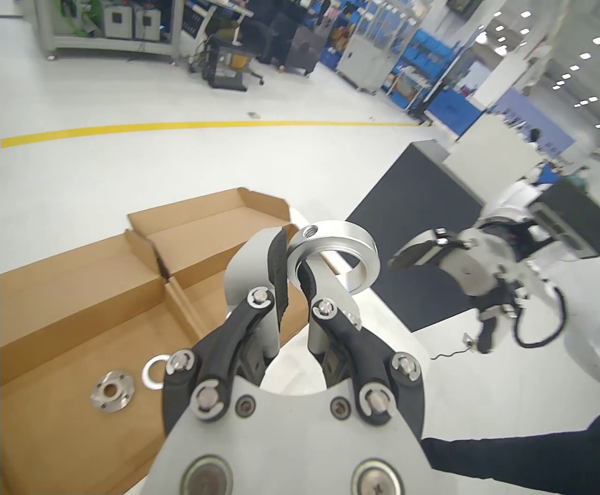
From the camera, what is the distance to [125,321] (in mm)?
372

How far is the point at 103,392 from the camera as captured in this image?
301 mm

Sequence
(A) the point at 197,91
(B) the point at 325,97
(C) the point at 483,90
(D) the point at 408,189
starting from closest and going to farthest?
(D) the point at 408,189
(A) the point at 197,91
(B) the point at 325,97
(C) the point at 483,90

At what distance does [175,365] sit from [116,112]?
91.15 inches

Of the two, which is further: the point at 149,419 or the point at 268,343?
the point at 149,419

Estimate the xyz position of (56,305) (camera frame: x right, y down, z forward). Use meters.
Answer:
(-0.357, 0.083, 0.315)

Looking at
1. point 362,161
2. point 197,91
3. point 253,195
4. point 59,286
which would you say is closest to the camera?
point 59,286

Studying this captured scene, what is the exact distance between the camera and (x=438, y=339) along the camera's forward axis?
5.354ft

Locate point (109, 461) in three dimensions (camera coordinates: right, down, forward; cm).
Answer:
(-24.7, 28.4, 26.8)

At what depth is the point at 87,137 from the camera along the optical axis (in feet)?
4.58

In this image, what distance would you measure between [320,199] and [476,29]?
584.6 centimetres

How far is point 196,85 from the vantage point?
7.588ft

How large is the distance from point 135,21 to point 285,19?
88.29 inches

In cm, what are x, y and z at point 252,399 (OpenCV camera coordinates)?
(-1.1, 4.2, 6.2)

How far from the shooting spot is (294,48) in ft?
11.19

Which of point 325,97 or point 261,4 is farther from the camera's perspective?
point 325,97

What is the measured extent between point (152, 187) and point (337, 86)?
467.9cm

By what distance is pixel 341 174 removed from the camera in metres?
2.46

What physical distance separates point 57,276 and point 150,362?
283 mm

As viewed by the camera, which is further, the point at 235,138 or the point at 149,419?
the point at 235,138

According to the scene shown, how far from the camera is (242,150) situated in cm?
198.4

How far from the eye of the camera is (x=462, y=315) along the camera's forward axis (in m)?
1.92

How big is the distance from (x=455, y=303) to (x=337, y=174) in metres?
1.79
